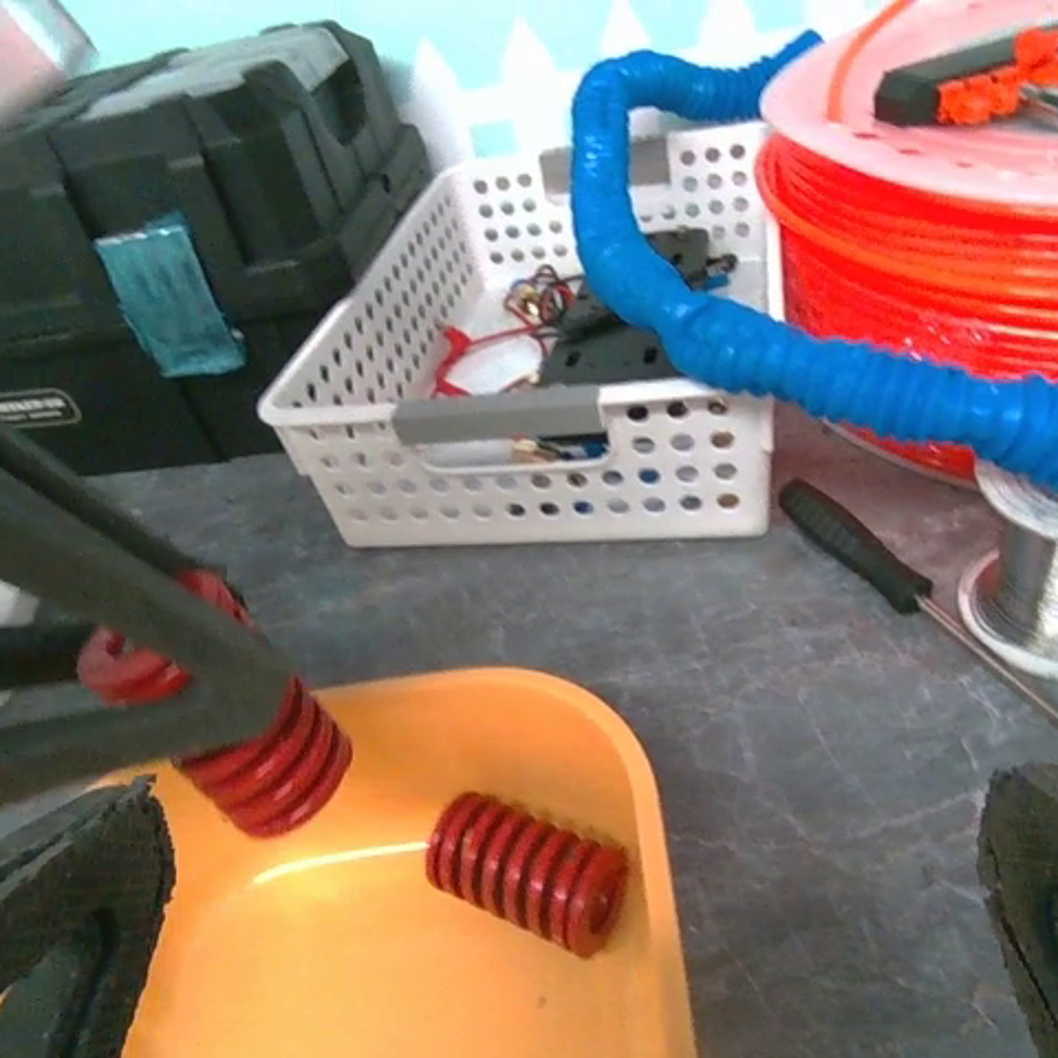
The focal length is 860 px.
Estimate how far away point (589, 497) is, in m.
0.343
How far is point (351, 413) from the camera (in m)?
0.326
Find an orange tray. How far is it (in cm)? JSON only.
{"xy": [311, 942], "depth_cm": 25.1}
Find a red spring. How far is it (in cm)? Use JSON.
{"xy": [556, 882], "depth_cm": 22.4}
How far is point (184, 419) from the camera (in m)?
0.451
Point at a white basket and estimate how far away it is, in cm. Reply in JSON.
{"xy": [684, 472], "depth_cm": 33.2}
